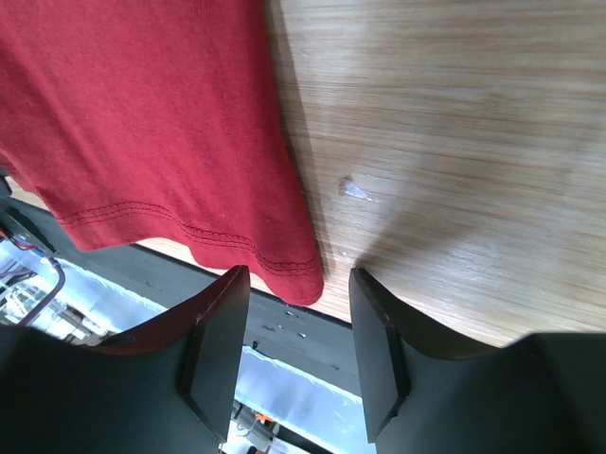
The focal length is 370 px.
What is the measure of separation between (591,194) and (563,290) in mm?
38

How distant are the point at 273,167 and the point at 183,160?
0.042m

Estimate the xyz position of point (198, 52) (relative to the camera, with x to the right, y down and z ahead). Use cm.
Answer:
(-2.8, -4.5, 9.6)

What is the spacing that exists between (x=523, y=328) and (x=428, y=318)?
0.060 meters

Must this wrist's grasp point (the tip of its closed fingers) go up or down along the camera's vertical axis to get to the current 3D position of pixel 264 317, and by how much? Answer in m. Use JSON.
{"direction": "down", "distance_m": 0.042}

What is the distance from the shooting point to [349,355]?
8.76 inches

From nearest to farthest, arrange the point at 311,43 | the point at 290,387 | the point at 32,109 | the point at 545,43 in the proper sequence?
the point at 545,43 → the point at 311,43 → the point at 32,109 → the point at 290,387

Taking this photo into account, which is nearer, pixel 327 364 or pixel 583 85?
pixel 583 85

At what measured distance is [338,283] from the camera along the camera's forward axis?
0.167 meters

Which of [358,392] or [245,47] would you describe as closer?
[245,47]

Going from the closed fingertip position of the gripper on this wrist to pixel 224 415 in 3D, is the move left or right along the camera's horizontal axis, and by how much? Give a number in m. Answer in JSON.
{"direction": "left", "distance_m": 0.020}

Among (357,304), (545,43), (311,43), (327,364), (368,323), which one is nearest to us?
(545,43)

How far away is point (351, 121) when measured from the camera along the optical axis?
9.5 cm

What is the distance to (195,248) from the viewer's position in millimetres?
184

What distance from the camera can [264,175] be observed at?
0.119 meters

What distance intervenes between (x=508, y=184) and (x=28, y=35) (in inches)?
6.20

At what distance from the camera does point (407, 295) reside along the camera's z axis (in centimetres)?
14.7

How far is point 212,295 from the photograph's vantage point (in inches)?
4.13

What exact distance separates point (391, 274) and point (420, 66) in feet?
0.273

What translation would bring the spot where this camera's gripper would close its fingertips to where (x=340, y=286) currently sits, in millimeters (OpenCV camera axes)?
(19, 9, 19)

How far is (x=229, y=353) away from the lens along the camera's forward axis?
111 mm

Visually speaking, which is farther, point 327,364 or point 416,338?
point 327,364

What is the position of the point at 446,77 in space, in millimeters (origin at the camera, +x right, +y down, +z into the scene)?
(29, -30, 75)

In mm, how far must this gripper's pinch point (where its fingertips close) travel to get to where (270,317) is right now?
102

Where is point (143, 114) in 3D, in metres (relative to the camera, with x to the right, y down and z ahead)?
(-0.056, -0.039, 0.128)

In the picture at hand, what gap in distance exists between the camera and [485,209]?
0.096 metres

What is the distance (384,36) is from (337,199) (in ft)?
0.184
